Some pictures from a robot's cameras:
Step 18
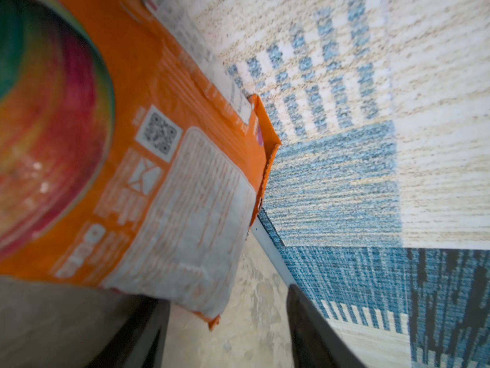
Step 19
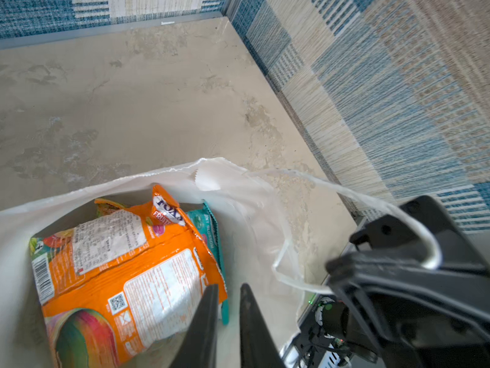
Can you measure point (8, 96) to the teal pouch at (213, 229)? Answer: 39.8 cm
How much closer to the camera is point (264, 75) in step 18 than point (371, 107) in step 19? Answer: 38.4 cm
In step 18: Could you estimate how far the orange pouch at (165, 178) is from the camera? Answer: 6.0 cm
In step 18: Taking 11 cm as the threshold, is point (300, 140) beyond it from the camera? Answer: yes
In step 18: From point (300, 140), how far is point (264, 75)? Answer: 5.0 cm
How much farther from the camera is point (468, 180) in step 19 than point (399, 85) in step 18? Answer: 34.5 cm
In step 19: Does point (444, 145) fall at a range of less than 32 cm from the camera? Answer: no
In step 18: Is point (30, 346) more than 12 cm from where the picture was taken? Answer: no
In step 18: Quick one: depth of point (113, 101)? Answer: 4.8 cm
